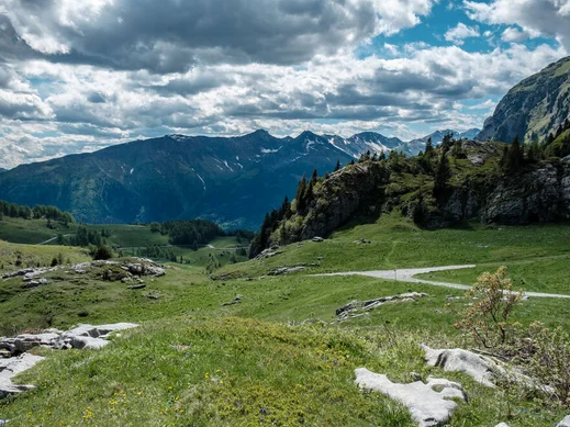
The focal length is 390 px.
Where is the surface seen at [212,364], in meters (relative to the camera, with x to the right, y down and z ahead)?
(-2.81, 5.86, 15.04)

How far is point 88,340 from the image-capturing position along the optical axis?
2215 centimetres

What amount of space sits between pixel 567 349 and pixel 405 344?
6556 mm

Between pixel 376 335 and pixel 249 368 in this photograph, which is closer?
pixel 249 368

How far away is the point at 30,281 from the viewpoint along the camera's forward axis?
70.7m

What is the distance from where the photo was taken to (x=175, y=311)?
5312 centimetres

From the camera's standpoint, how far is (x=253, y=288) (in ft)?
200

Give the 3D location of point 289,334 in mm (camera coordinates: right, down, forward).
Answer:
(197, 5941, 19278)

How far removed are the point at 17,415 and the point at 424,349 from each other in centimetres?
1707

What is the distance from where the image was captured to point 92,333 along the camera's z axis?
26178 mm

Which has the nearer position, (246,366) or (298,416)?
(298,416)

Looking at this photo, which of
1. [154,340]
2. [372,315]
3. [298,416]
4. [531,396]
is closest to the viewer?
[298,416]

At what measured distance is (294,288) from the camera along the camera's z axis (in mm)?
54604

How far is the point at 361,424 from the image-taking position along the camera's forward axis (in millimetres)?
11489

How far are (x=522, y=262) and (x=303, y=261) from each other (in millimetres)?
35665

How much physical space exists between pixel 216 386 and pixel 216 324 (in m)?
7.60

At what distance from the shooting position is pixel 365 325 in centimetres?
2947

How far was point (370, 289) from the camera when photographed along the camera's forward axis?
43641 millimetres

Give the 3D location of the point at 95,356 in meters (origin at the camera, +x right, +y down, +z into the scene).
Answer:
(-8.32, 6.26, 16.85)

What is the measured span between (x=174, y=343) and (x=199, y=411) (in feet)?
20.8

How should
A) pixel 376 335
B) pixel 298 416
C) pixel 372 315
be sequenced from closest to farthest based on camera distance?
pixel 298 416 < pixel 376 335 < pixel 372 315

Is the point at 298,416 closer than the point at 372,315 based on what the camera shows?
Yes

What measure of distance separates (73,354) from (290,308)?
26.8 meters
